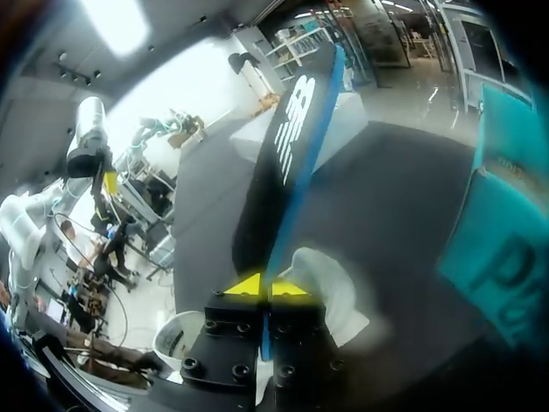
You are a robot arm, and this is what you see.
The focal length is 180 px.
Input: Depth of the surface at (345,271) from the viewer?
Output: around 0.226 metres
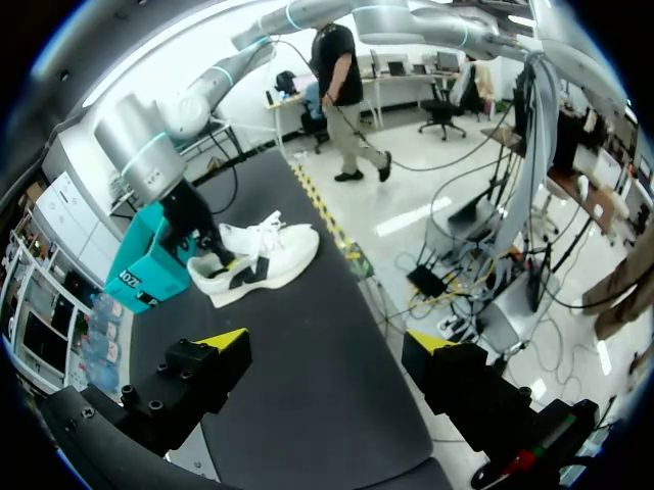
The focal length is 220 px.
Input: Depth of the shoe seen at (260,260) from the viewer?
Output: around 0.405 metres
